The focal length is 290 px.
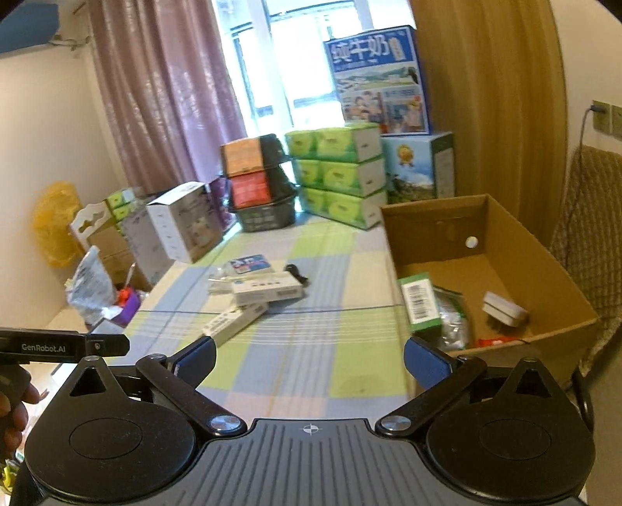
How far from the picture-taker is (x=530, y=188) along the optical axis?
0.721m

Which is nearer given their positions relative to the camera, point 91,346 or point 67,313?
point 91,346

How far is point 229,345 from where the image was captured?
0.475 metres

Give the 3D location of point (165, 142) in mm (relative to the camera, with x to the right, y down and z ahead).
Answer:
(-922, -804, 1564)

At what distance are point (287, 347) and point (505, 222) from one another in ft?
1.352

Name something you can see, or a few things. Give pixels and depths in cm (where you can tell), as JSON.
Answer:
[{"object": "barcoded green packet", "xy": [420, 308], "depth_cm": 25.2}, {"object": "cardboard box", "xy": [504, 292]}]

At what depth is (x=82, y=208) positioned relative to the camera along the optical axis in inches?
51.53

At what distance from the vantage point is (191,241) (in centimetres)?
73.0

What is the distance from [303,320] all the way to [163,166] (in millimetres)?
1751

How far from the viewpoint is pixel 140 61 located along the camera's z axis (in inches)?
49.61

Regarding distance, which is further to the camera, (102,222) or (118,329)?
(102,222)

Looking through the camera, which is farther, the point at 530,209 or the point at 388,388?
the point at 530,209

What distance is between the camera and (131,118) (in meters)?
1.529

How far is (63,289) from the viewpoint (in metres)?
1.281

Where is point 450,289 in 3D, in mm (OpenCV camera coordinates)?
(244, 36, 466)

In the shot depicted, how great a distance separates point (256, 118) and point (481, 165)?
1557 mm

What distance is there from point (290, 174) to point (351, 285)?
442 millimetres

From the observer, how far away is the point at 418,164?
2.013 ft
